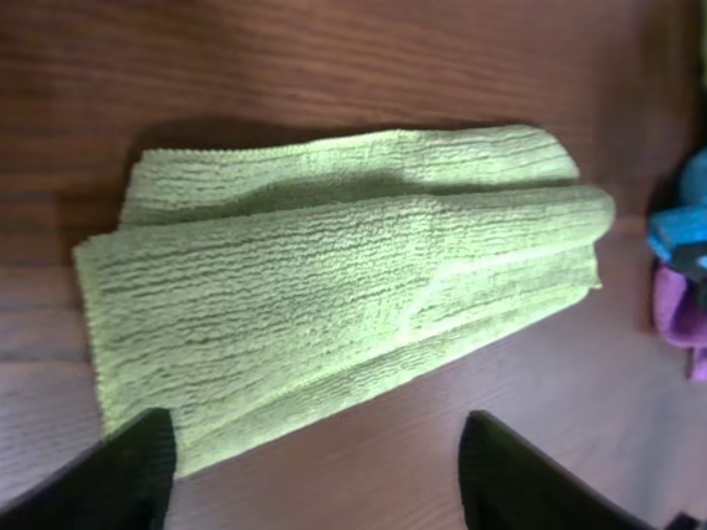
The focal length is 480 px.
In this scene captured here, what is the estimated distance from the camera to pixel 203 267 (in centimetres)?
15.6

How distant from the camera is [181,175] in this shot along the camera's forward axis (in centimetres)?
16.4

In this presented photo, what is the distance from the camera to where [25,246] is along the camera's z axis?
0.144 meters

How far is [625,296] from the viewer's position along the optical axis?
1.420ft

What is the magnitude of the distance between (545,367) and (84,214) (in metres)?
0.325

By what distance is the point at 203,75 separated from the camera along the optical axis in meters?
0.172

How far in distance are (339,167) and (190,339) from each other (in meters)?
0.099

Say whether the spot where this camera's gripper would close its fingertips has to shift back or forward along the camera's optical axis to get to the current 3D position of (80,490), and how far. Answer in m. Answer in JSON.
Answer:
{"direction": "back", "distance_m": 0.036}

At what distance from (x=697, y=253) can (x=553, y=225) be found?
0.102 metres

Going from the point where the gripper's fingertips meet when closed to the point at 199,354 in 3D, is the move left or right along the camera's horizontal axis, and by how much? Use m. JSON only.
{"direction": "left", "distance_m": 0.044}

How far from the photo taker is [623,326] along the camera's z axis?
0.440 metres

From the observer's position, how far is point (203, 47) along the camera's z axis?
0.170 m

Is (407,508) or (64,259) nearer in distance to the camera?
(64,259)

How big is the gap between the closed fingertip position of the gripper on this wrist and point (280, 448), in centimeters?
13.8

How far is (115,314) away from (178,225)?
1.36 inches

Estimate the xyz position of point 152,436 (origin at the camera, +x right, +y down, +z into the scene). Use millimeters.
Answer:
(-35, 30, 79)

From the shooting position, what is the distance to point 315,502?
0.786ft

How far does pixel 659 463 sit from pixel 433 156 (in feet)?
1.700

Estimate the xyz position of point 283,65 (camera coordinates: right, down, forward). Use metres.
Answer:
(-0.029, -0.081, 0.192)

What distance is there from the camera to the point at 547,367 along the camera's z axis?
365 millimetres

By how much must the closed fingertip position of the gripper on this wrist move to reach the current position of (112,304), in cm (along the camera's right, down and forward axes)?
(-6.5, -2.2, 4.6)

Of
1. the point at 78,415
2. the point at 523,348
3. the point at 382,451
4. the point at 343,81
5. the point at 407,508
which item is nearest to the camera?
the point at 78,415

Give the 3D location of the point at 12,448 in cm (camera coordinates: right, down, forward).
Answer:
(-11.4, 6.2, 15.0)

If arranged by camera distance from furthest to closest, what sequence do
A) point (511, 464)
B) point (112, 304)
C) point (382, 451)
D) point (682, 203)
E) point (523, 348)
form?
point (682, 203)
point (523, 348)
point (382, 451)
point (112, 304)
point (511, 464)

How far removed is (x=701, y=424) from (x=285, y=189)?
0.690 m

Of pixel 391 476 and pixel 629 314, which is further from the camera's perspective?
pixel 629 314

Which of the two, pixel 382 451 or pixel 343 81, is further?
pixel 382 451
